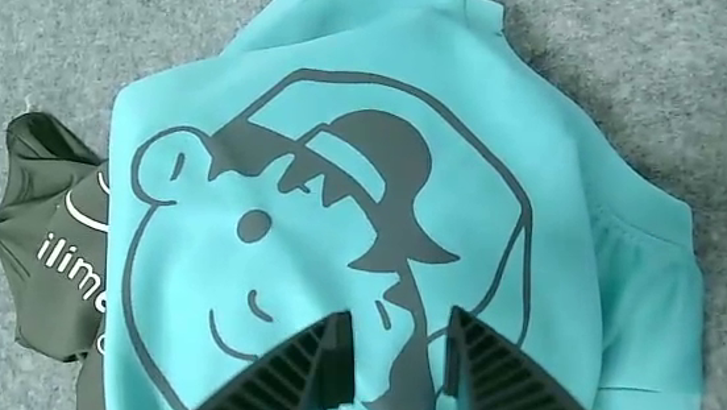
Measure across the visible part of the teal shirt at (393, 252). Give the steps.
True size ≈ 19.9 cm
Endpoints: (108, 252), (692, 252)
Size in the image = 692 - 108 = 584 px
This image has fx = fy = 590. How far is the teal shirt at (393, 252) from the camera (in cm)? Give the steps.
Distance = focal length × true size / size in the image = 590 × 19.9 / 584 = 20.1 cm
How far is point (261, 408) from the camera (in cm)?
9.9
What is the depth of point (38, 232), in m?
0.318
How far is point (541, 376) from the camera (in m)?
0.106
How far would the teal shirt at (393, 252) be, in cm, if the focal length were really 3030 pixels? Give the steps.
Distance = focal length × true size / size in the image = 3030 × 19.9 / 584 = 103.2 cm
